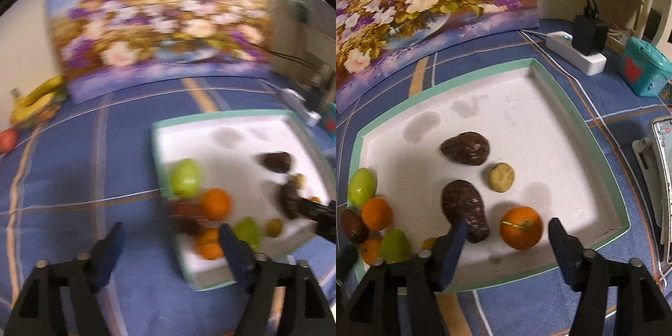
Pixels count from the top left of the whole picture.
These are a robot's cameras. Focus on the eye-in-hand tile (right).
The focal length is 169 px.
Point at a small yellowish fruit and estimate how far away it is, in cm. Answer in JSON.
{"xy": [502, 176], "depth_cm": 14.3}
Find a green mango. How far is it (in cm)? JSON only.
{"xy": [361, 185], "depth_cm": 14.8}
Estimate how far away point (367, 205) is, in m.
0.138
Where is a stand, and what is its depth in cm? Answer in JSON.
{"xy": [648, 176], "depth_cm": 14.6}
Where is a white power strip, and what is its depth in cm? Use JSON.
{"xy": [575, 53], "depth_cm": 19.9}
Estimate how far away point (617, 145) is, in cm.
16.5
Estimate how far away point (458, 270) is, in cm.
14.0
